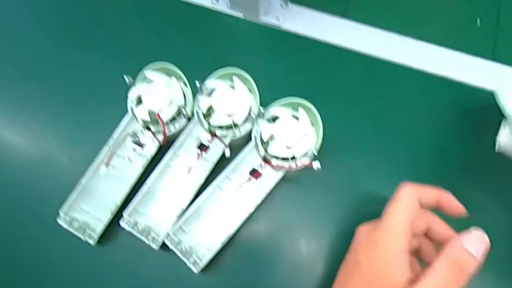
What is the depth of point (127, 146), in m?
0.260
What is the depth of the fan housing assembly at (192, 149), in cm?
28.8
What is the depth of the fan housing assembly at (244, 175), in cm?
28.2
